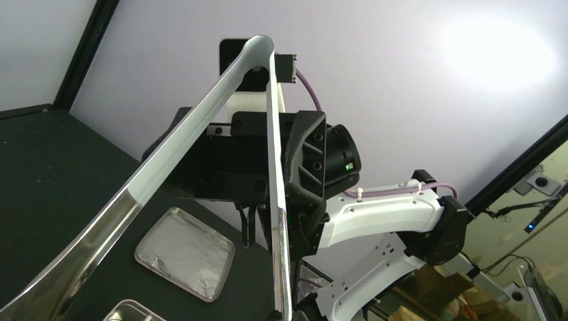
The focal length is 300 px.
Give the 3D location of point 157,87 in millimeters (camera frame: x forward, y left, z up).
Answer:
(765, 324, 188)

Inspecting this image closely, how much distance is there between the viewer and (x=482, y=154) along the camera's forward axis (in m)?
0.73

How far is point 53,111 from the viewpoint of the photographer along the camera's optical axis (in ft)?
2.39

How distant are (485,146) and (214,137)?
0.74 m

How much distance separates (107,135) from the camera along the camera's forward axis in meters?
0.82

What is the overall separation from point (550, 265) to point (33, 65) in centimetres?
338.7

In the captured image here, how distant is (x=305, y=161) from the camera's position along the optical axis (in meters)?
0.20

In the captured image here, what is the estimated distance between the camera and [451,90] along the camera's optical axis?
0.69 metres

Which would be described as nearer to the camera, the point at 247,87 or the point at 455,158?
the point at 247,87

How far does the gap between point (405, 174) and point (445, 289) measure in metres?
2.71

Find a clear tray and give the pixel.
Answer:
[186, 252]

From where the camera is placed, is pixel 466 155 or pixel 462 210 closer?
pixel 462 210

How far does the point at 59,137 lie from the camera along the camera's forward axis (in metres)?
0.67

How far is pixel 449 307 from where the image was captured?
9.583 ft

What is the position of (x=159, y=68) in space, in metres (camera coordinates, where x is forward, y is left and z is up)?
(0.749, 0.311, 0.230)

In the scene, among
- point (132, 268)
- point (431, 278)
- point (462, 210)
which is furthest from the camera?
point (431, 278)

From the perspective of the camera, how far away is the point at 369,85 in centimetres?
70.7

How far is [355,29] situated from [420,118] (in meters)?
0.26
